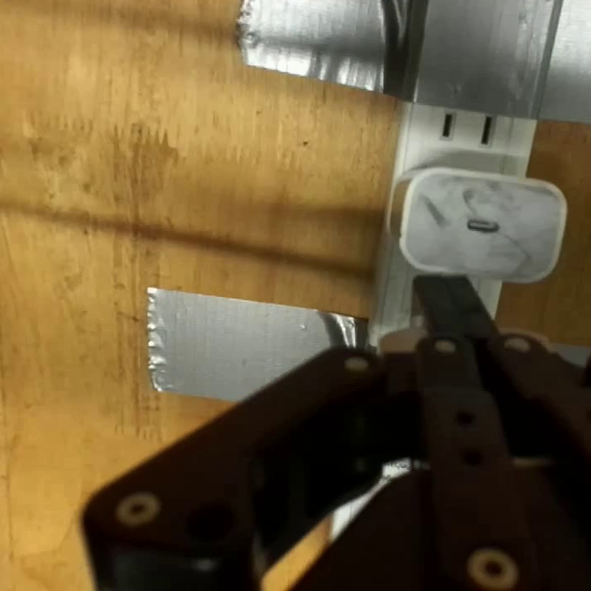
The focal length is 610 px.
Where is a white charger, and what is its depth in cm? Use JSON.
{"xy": [519, 248], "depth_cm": 16.2}
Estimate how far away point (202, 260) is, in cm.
24.7
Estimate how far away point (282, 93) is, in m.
0.224
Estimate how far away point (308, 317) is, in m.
0.250
